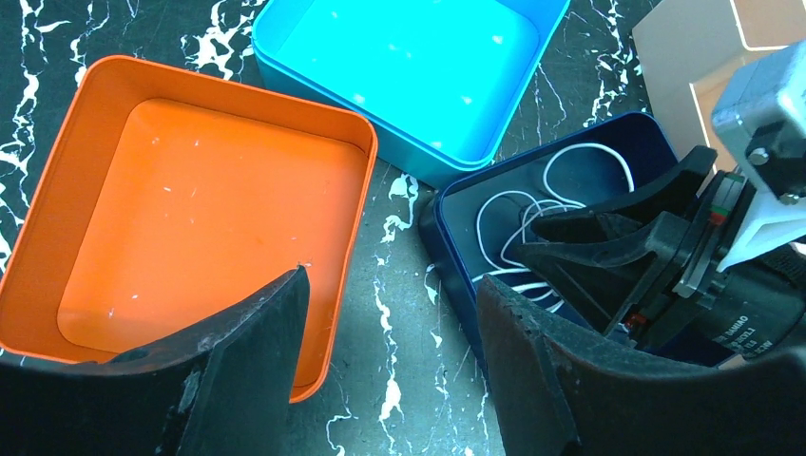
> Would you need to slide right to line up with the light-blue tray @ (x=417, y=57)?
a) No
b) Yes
b
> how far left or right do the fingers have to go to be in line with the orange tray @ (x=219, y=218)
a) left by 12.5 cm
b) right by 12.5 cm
a
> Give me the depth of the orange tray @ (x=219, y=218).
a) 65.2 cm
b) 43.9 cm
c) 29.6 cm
c
